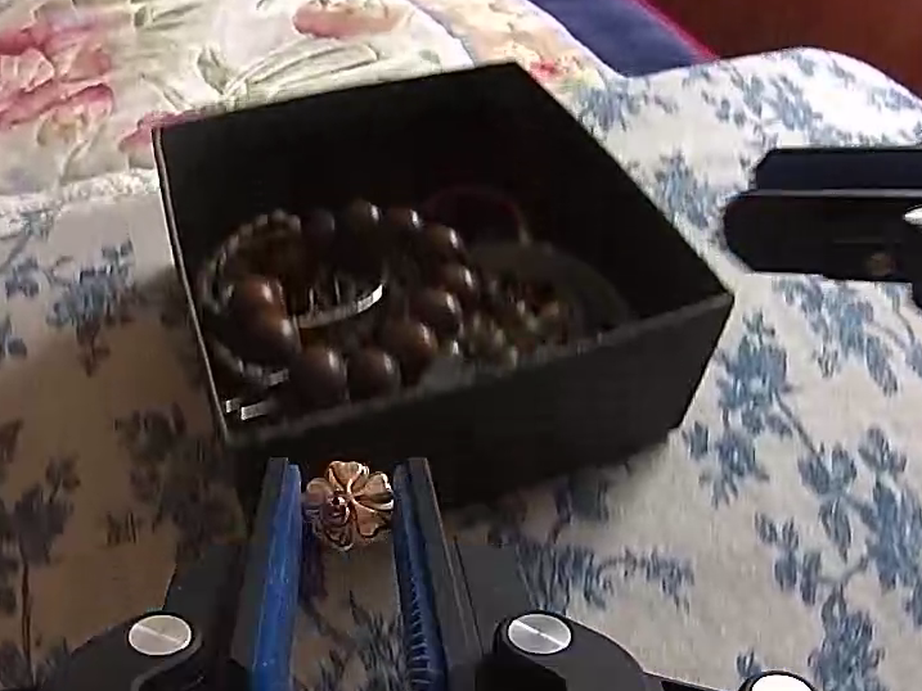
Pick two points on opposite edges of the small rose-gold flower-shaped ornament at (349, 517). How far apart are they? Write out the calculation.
True size ≈ 1.4 cm
Edges: (349, 461), (349, 550)
Apparent size = 550 - 461 = 89 px
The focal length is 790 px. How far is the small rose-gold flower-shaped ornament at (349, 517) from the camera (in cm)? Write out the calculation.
Distance from the camera = focal length × true size / apparent size = 790 × 1.4 / 89 = 12.4 cm
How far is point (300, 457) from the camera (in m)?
0.16
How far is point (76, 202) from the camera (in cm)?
74.6
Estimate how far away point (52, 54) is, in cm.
103.2
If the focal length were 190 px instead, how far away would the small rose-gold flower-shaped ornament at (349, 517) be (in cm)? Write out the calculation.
Distance from the camera = focal length × true size / apparent size = 190 × 1.4 / 89 = 3.0 cm
